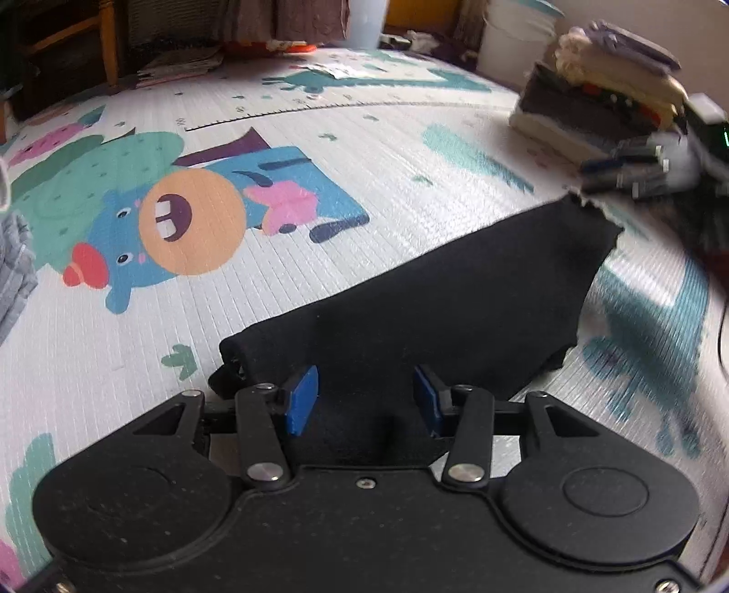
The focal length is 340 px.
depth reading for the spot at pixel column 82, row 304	191 mm
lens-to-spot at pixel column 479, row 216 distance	331 mm
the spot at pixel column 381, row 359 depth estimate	173 mm
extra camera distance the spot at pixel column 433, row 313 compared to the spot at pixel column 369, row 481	134 mm
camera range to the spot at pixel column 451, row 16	1356 mm
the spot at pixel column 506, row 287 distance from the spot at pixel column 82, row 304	319 mm
